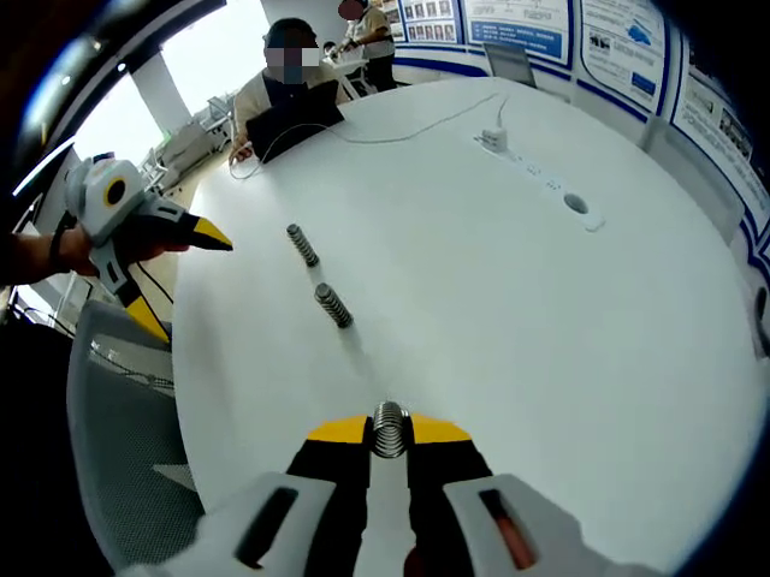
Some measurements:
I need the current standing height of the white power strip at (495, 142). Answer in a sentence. It's 3.3 cm tall.
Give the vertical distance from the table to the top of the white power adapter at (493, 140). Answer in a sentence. It reaches 3.8 cm.
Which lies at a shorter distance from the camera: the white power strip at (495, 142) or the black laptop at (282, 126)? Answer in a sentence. It's the white power strip.
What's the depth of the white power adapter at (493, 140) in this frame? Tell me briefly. 31.8 cm from the camera.
